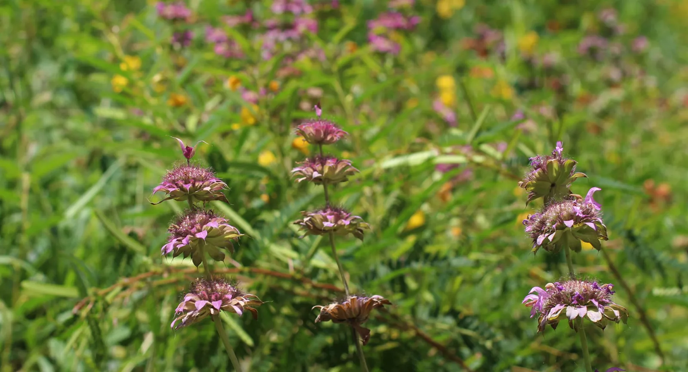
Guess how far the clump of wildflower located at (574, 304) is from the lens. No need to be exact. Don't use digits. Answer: Forty-seven centimetres.
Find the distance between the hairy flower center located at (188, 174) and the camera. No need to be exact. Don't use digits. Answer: Forty-eight centimetres.
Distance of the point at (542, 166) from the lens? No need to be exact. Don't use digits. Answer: Forty-nine centimetres.
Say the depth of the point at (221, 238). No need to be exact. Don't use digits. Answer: Forty-nine centimetres.
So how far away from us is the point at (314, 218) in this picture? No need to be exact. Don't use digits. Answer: Fifty-one centimetres.
